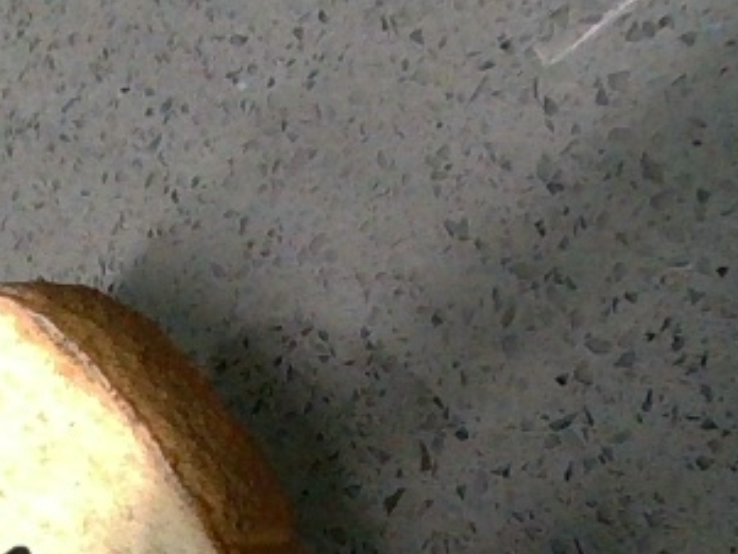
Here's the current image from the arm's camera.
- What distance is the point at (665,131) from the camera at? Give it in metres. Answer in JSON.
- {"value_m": 0.132}
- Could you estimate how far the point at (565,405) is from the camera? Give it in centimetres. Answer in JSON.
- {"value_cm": 13.5}
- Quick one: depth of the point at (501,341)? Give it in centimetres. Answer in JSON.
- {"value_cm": 14.1}
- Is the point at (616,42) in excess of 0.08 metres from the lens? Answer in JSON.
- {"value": true}
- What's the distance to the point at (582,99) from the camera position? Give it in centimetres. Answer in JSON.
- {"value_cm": 13.9}
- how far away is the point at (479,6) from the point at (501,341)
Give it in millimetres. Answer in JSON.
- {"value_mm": 50}
